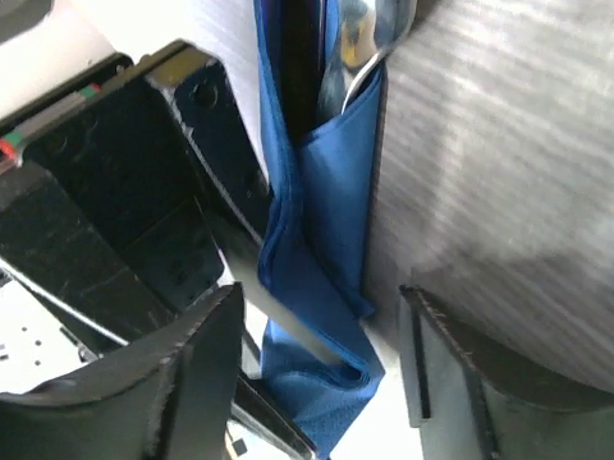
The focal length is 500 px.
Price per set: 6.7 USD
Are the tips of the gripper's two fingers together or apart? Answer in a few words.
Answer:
apart
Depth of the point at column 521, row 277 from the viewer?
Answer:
10.5 cm
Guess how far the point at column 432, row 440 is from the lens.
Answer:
10.9 cm
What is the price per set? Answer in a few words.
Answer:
6.7 USD
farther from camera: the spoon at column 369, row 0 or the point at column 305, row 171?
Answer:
The point at column 305, row 171
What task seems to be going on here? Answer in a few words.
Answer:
handling blue fabric and cutlery
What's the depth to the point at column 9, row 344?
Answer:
44.6 cm
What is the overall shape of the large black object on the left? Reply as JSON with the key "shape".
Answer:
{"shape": "rectangular"}
